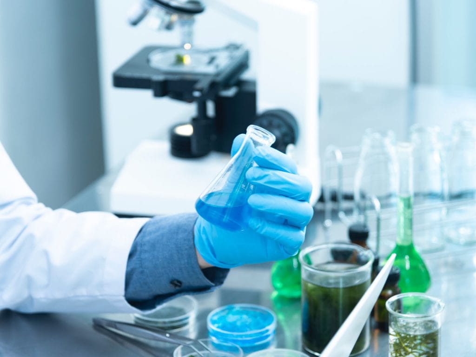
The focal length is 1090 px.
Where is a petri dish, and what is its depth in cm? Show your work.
Location: (242, 326)
Opposite edges: (206, 321), (275, 330)
Span in the image = sqrt((275 - 206)^2 + (330 - 321)^2) = 70 px
Actual span ≈ 6.7 cm
Depth = focal length * actual span / span in the image = 1090 * 6.7 / 70 = 104.3 cm
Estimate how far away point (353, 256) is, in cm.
105.5
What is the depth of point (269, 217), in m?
0.975
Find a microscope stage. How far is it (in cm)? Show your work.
Location: (183, 71)
Opposite edges: (113, 75), (247, 67)
Span in the image = sqrt((247 - 113)^2 + (75 - 67)^2) = 134 px
Actual span ≈ 17.1 cm
Depth = focal length * actual span / span in the image = 1090 * 17.1 / 134 = 139.1 cm
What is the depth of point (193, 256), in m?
1.084
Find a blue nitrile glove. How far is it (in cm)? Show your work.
Location: (265, 215)
Opposite edges: (222, 266), (296, 167)
Span in the image = sqrt((296 - 222)^2 + (266 - 167)^2) = 124 px
Actual span ≈ 11.0 cm
Depth = focal length * actual span / span in the image = 1090 * 11.0 / 124 = 96.7 cm
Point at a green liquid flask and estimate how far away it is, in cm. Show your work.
Location: (405, 228)
Opposite edges: (401, 142), (413, 291)
Span in the image = sqrt((413 - 401)^2 + (291 - 142)^2) = 149 px
Actual span ≈ 14.9 cm
Depth = focal length * actual span / span in the image = 1090 * 14.9 / 149 = 109.0 cm
